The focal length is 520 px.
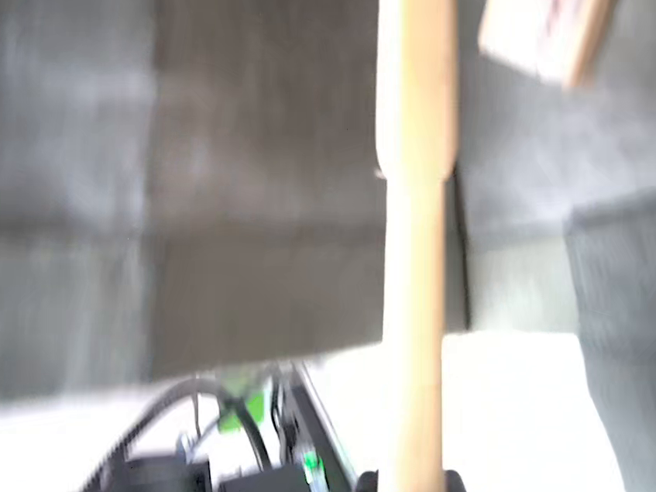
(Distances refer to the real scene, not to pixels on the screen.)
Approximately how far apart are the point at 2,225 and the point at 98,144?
0.070 ft

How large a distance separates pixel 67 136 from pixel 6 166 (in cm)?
1.1

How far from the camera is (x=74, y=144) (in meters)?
0.112

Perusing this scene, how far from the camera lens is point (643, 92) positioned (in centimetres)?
10.7

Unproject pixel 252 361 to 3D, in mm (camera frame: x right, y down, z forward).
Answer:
(-16, 23, 122)

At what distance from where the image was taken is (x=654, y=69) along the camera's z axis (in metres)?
0.103

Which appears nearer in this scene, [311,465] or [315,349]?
[315,349]

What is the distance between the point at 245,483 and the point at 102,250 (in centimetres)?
25.9

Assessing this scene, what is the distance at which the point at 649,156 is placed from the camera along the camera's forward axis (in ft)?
0.351

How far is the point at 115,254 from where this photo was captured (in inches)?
4.36

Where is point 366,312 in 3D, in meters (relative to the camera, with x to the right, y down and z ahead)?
(0.011, 0.016, 0.141)

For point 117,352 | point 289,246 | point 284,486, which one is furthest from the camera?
point 284,486

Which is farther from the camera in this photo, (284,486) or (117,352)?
(284,486)

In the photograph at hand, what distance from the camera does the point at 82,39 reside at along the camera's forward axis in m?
0.116

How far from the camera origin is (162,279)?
0.373 ft

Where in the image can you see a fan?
[413, 63]

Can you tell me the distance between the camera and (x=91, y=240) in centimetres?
11.0
